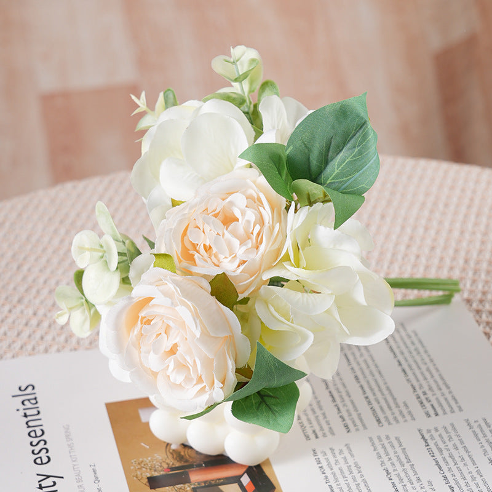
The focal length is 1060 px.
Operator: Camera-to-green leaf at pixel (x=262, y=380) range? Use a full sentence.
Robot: The green leaf at pixel (x=262, y=380) is at a depth of 22.8 in.
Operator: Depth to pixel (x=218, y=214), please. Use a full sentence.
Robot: The camera is separated from pixel (x=218, y=214) by 23.2 in.
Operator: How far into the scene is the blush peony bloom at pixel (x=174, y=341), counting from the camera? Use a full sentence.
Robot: The distance between the camera and the blush peony bloom at pixel (x=174, y=341) comes out to 22.5 in.
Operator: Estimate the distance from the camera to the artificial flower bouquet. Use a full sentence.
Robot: The distance between the lens and the artificial flower bouquet is 22.7 in.
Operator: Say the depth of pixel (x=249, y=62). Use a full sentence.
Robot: Seen from the camera, pixel (x=249, y=62) lies at a depth of 25.7 in.
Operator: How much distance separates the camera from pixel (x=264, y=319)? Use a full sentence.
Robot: Seen from the camera, pixel (x=264, y=319) lies at a depth of 23.0 in.
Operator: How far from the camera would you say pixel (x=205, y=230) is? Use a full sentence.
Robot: In camera coordinates, pixel (x=205, y=230) has a depth of 22.9 in.
